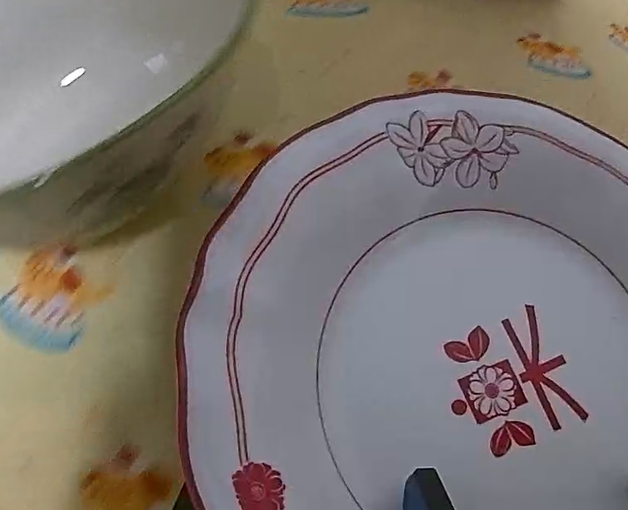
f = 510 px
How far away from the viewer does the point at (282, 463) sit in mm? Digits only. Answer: 103
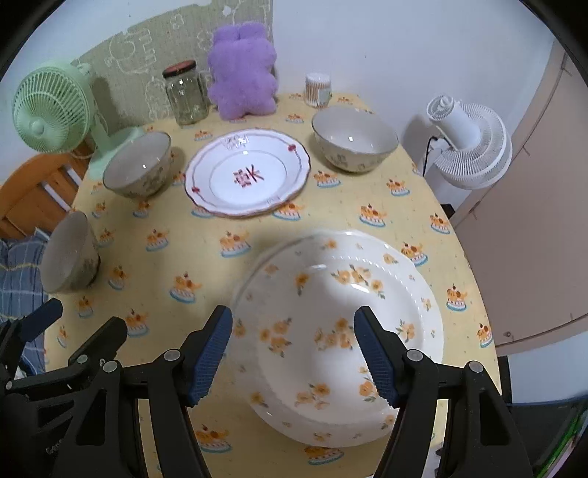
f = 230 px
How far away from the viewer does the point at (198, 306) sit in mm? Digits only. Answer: 237
